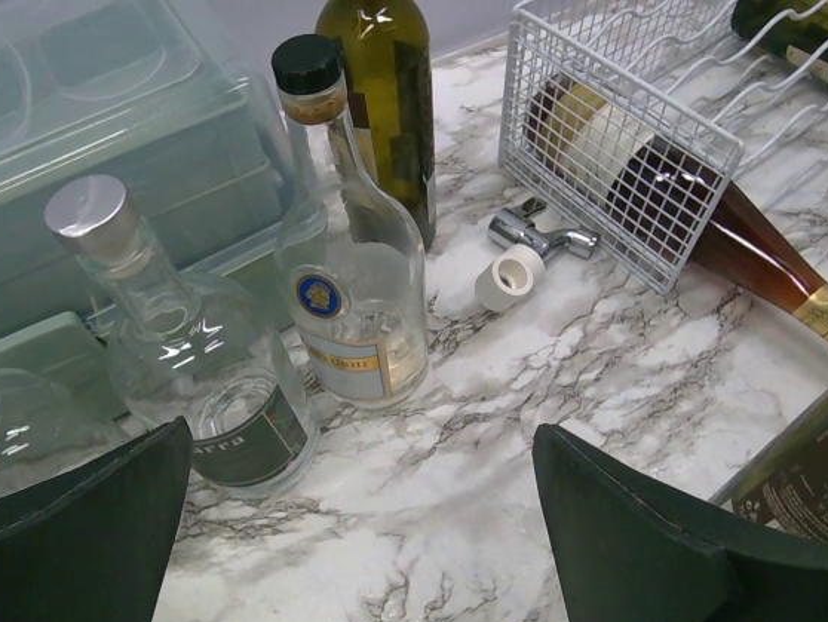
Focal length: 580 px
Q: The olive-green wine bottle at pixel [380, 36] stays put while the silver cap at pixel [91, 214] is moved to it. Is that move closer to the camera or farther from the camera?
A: Farther.
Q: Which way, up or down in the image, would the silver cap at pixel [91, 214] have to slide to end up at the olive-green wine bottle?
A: Up.
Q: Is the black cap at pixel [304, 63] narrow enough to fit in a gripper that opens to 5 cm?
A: Yes.
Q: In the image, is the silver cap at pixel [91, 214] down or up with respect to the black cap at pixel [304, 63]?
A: Down.
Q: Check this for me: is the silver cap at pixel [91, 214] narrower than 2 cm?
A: No.
